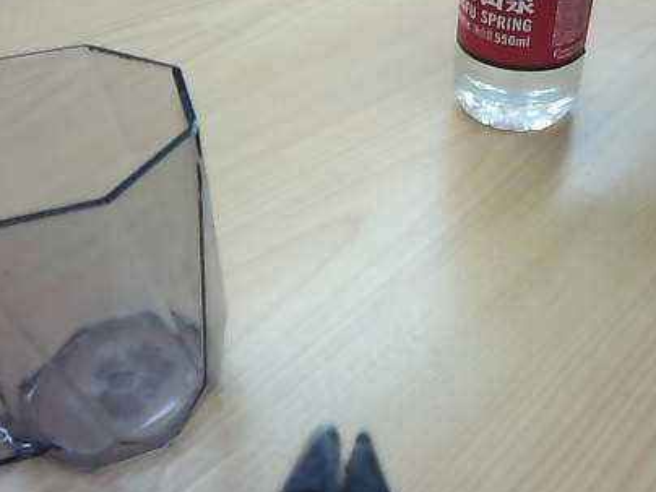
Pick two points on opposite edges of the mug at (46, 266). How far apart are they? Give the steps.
Actual size ≈ 11.4 cm
Opposite edges: (35, 53), (56, 457)
Size in pixels = sqrt((56 - 35)^2 + (457 - 53)^2) = 405 px
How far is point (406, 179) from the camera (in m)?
0.332
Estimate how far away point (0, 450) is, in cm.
20.4
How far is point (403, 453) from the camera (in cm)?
22.5
